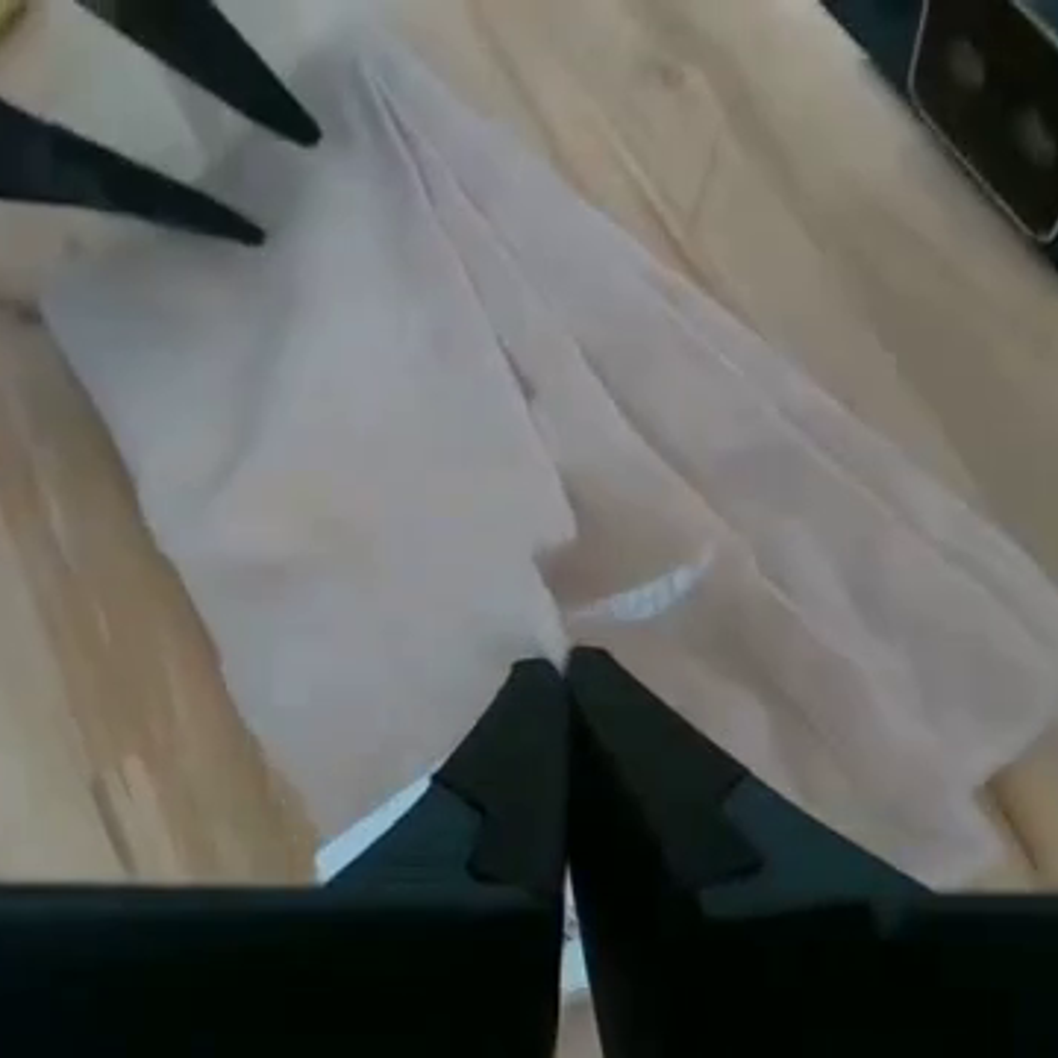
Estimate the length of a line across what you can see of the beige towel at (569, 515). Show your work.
Physical size ≈ 14.3 cm
Endpoints: (315, 818), (733, 321)
Size in the image = √((733 - 315)² + (818 - 321)²) = 649 px
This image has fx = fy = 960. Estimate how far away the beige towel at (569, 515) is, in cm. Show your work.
Distance from the camera = focal length × physical size / size in the image = 960 × 14.3 / 649 = 21.2 cm
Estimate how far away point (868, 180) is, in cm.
19.5
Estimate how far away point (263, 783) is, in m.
0.222
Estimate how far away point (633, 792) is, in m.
0.073
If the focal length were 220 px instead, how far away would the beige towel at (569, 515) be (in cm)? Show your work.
Distance from the camera = focal length × physical size / size in the image = 220 × 14.3 / 649 = 4.8 cm
